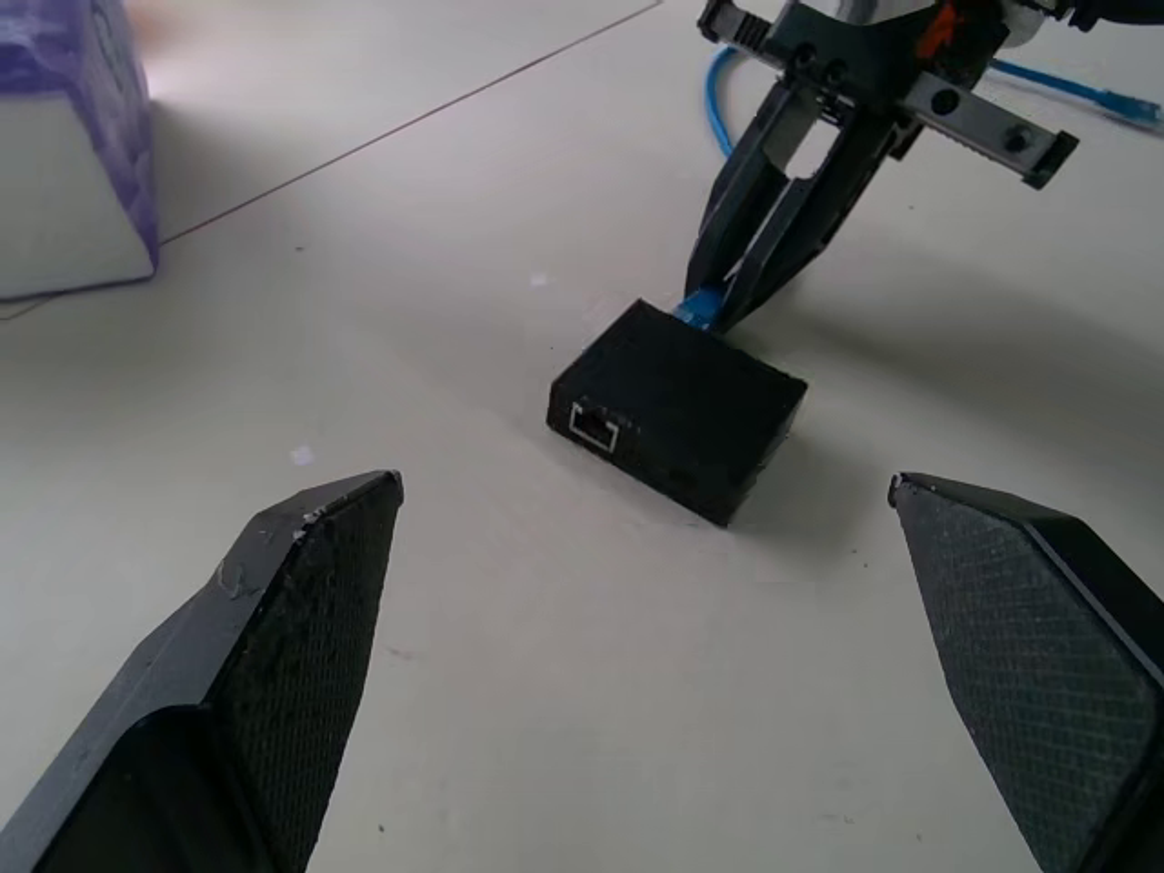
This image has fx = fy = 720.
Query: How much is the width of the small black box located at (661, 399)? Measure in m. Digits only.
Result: 0.061
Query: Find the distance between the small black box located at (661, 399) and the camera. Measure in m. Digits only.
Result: 0.204
